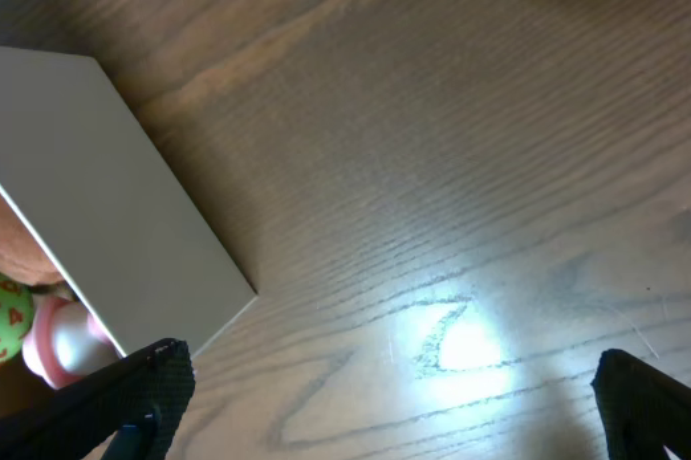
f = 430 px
Operator: Q: lateral offset of the brown plush at column 3, row 244 from the end effector's fingertips. [cm]
Robot: Left: 19.8 centimeters
Operator: how far till the fingertips are even with the brown plush at column 3, row 244
[cm]
Robot: 11.9 centimeters
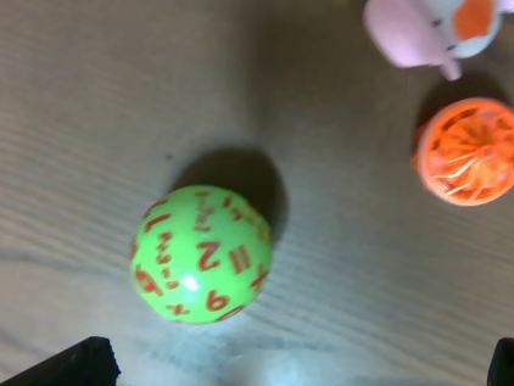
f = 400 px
Operator: Q: lateral offset of the orange disc toy at column 471, row 146 from the end effector's fingertips. [cm]
Robot: Right: 8.5 centimeters
Operator: how far till the fingertips are even with the pink-and-white toy at column 429, row 32
[cm]
Robot: 10.9 centimeters
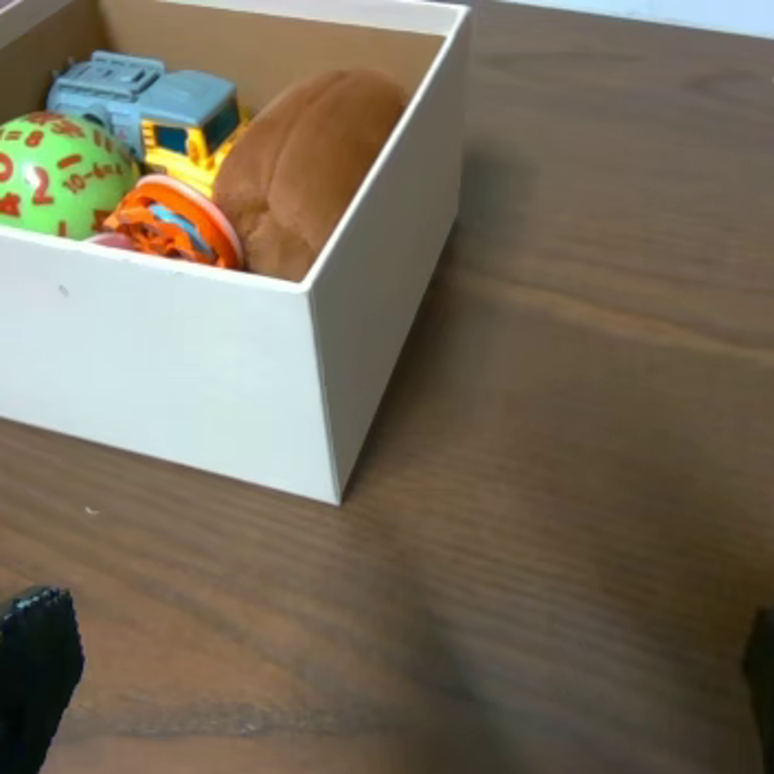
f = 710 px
Operator: Q: lateral offset of the orange disc toy at column 165, row 218 from the end effector's fingertips. [cm]
Robot: Left: 9.0 centimeters
Operator: how far till the fingertips are even with the brown plush at column 308, row 150
[cm]
Robot: 20.1 centimeters
